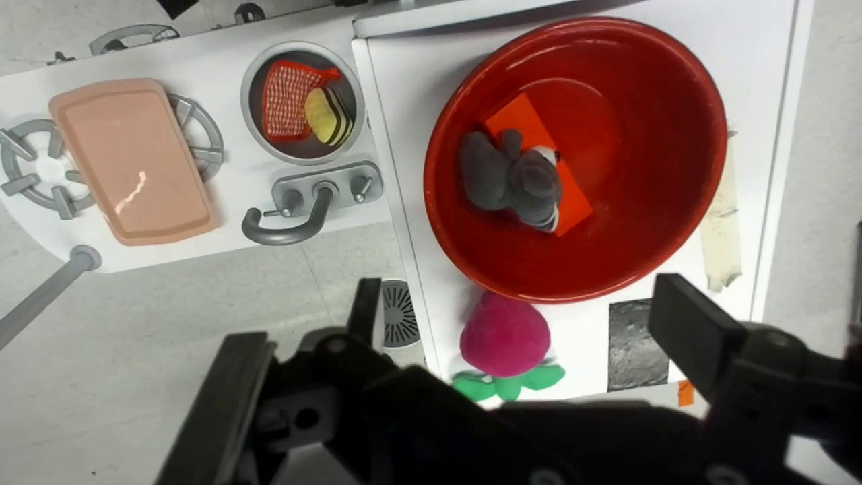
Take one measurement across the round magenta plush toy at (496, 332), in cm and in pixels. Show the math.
Real size ≈ 5.9 cm
Opposite edges: (468, 318), (544, 357)
Size in the image = sqrt((544 - 468)^2 + (357 - 318)^2) = 85 px
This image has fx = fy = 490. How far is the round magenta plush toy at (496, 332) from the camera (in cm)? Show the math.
Distance = focal length * real size / size in the image = 490 * 5.9 / 85 = 34.0 cm
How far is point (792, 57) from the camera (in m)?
0.290
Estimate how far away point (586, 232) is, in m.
0.316
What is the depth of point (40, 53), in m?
1.050
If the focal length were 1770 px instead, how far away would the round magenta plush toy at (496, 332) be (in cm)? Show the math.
Distance = focal length * real size / size in the image = 1770 * 5.9 / 85 = 122.9 cm
